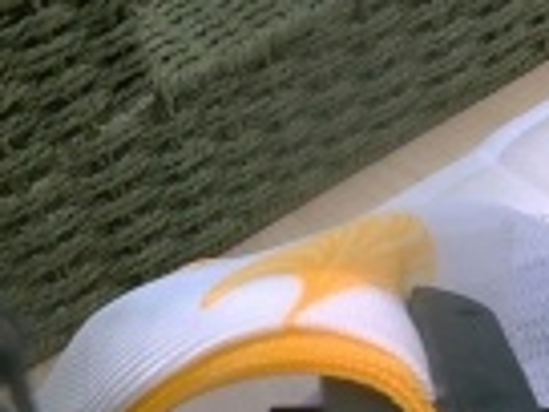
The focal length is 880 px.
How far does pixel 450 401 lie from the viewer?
8.5 centimetres

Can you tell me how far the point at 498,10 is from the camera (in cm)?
36.0

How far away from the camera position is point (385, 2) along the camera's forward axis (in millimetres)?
328

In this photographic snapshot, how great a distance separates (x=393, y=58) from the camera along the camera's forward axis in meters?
0.341

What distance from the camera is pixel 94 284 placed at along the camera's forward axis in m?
0.310

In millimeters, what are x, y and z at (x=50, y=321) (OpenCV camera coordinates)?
(-77, 40, 306)

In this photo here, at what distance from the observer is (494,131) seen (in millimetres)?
362

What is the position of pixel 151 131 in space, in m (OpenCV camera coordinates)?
(-0.040, -0.024, 0.297)

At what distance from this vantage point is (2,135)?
270 millimetres

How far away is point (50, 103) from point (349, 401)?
20.6 centimetres

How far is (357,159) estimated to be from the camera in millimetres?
353

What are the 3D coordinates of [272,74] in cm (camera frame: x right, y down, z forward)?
(0.0, -4.5, 31.4)

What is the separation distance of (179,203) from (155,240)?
1.6cm

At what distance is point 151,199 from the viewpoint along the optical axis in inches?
12.10
